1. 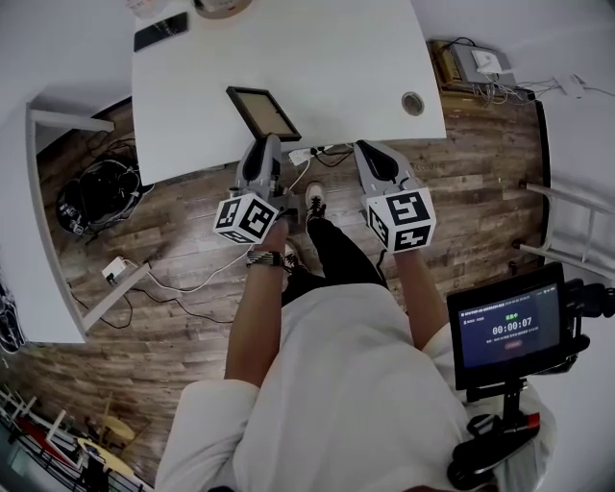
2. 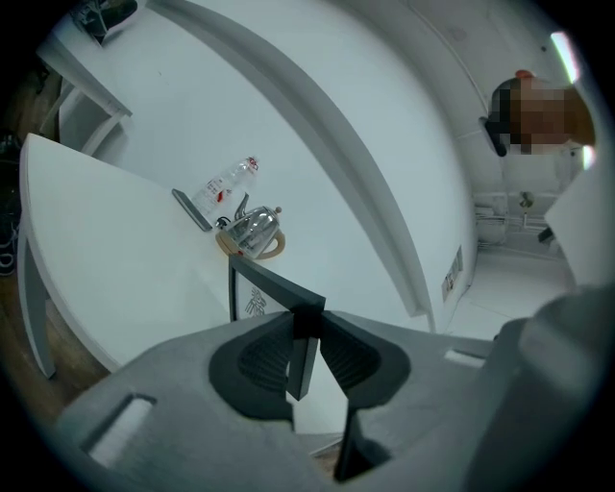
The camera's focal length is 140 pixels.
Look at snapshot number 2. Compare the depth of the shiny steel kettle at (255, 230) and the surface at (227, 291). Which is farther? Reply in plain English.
The shiny steel kettle at (255, 230).
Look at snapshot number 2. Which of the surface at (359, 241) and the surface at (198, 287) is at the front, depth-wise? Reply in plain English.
the surface at (198, 287)
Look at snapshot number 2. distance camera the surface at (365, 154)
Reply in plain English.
I'd say 58.1 cm.
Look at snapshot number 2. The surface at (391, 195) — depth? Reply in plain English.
That's 64.0 cm.
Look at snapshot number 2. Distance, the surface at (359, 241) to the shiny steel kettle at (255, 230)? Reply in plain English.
roughly 57.5 cm
